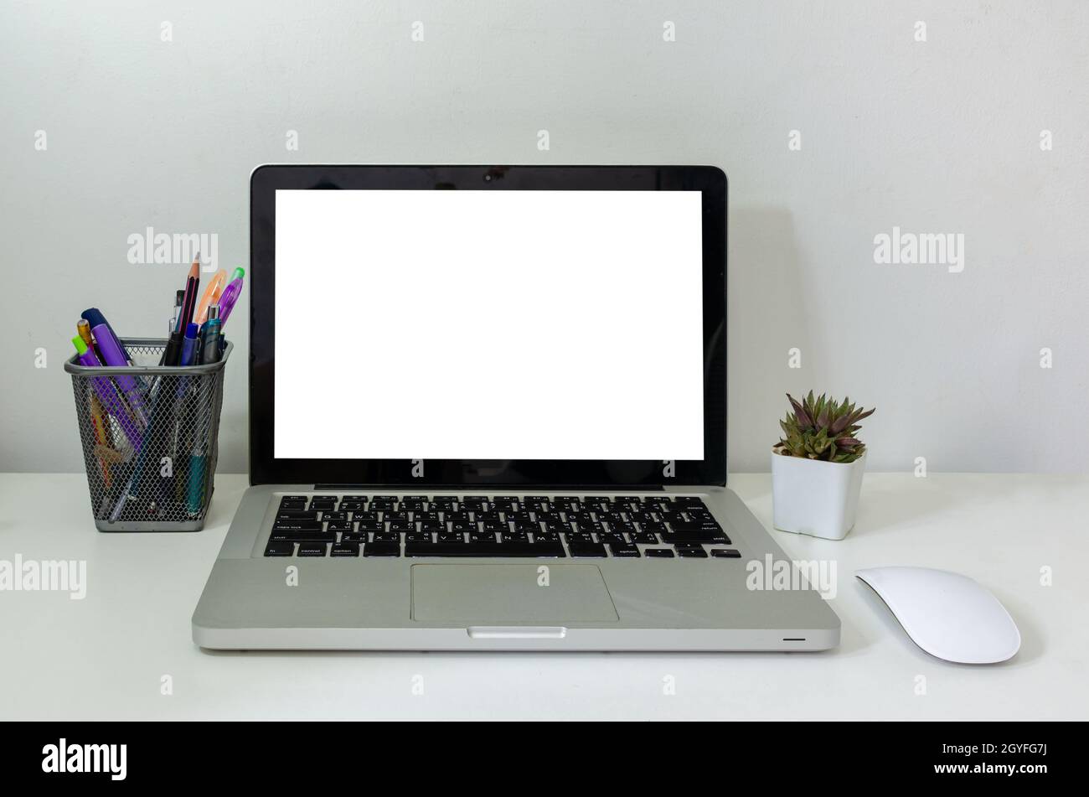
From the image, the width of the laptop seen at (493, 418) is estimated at 33.3 centimetres.
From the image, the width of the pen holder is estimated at 8.1 centimetres.
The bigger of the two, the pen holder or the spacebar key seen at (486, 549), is the pen holder.
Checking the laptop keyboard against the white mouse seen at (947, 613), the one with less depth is the white mouse.
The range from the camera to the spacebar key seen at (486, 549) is 82.8 centimetres.
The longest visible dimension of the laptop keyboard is 26.2 centimetres.
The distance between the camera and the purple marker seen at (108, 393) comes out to 87.7 centimetres.
